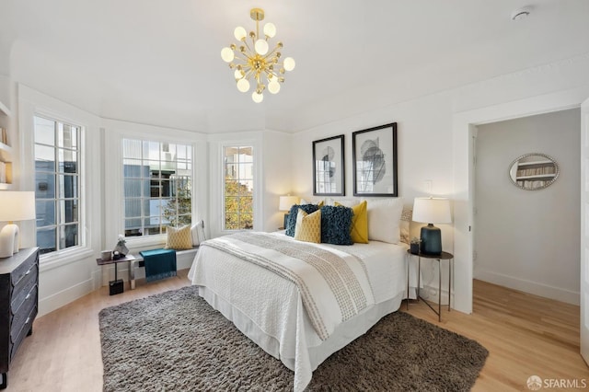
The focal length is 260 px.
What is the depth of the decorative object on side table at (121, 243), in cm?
341.4
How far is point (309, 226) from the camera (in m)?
2.82
